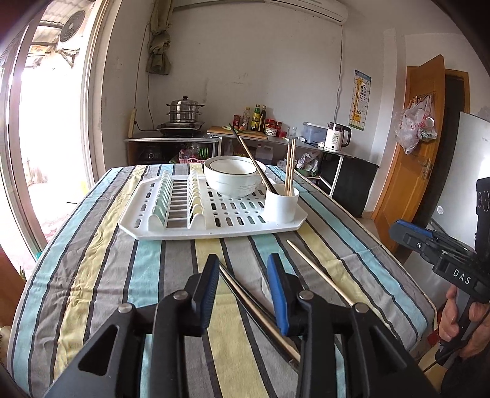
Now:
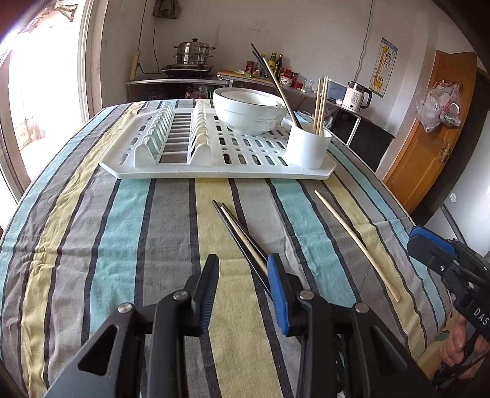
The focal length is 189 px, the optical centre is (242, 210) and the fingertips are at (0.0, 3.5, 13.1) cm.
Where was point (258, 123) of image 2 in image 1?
[241, 190]
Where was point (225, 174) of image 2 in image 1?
[216, 235]
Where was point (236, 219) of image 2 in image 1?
[225, 268]
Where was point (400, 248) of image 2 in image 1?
[368, 274]
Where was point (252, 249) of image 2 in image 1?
[238, 288]
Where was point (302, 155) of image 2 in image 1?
[277, 213]
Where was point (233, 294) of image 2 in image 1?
[224, 316]
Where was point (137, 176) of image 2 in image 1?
[151, 238]
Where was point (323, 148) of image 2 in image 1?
[293, 205]
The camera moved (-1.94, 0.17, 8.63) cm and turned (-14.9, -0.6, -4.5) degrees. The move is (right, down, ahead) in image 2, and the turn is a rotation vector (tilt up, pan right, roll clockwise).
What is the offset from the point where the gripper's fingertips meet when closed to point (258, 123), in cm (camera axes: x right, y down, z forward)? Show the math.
Same point in image 1: (241, 190)
Lens distortion: too large to triangulate
Depth ~ 31.1 cm
Right of the camera ~ 2.9 cm
Down from the camera ~ -15.5 cm
From the fingertips = (right, down, depth) - fingertips = (2.9, -15.5, 31.1) - (0.0, 3.5, 13.1) = (2.9, -19.0, 18.0) cm
Between the fingers? no
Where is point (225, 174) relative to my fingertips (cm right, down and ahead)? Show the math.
Same point in image 1: (216, 235)
Lens distortion: too large to triangulate
Depth ~ 23.1 cm
Right of the camera = (x - centre x) * depth / focal length = (225 - 242) * 23.1 / 189 = -2.1 cm
Down from the camera = (y - centre y) * depth / focal length = (174 - 210) * 23.1 / 189 = -4.4 cm
From the fingertips = (right, down, depth) - fingertips = (-2.1, -4.4, 23.1) - (0.0, 3.5, 13.1) = (-2.1, -7.9, 10.0) cm
Between the fingers? no
